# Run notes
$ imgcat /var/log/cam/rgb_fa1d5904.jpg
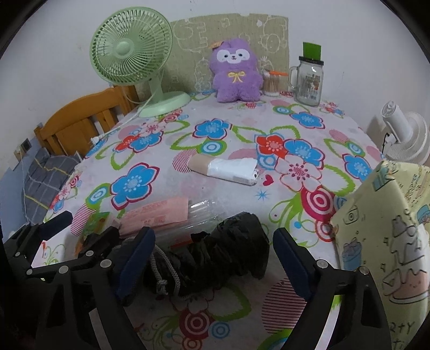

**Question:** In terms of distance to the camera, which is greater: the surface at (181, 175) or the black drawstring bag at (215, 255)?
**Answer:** surface at (181, 175)

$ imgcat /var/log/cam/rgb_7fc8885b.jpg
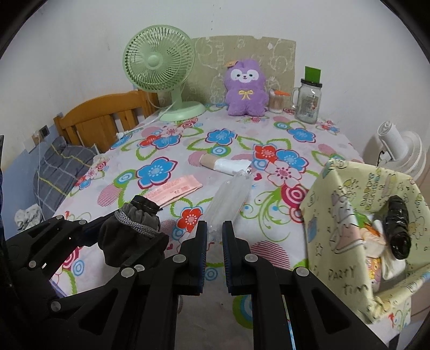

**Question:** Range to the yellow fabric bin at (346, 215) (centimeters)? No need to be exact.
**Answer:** 10

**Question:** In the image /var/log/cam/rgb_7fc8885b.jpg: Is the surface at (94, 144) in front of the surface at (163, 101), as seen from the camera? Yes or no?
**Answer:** No.

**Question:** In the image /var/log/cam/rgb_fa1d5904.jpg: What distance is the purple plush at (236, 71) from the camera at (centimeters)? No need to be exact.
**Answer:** 36

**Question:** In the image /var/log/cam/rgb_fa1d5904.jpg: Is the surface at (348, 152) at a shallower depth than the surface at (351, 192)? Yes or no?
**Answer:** No.

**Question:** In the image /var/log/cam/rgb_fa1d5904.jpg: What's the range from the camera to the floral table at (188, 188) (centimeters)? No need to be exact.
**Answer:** 21

